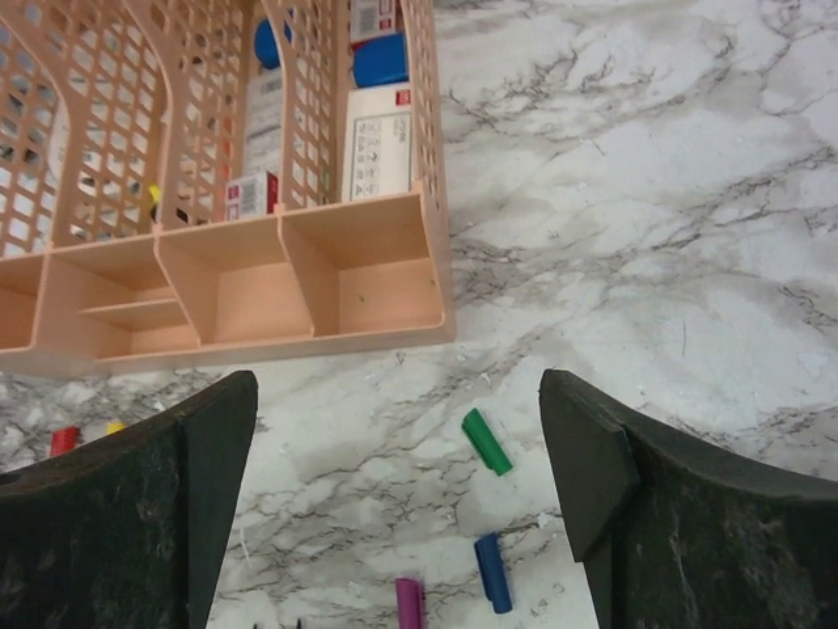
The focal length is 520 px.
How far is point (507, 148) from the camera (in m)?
0.369
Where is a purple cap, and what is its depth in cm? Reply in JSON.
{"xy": [409, 590], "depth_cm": 29.8}
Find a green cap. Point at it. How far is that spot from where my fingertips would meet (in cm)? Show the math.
Where the fingertips would meet: at (397, 380), depth ≈ 14.9 cm
Green cap: at (475, 429), depth ≈ 31.3 cm
Ahead = object depth − fingertip depth = 31.3 − 14.9 = 16.4 cm
Right of the fingertips ≈ 4.0 cm
Down from the fingertips ≈ 5.0 cm
Total distance = √(ahead² + right² + down²) = √(16.4² + 4.0² + 5.0²) = 17.6 cm
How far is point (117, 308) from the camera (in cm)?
33.1
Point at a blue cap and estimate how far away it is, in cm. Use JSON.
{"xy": [490, 562], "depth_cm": 29.1}
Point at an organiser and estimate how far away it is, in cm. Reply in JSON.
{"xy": [123, 92], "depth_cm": 41.5}
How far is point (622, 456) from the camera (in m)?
0.091
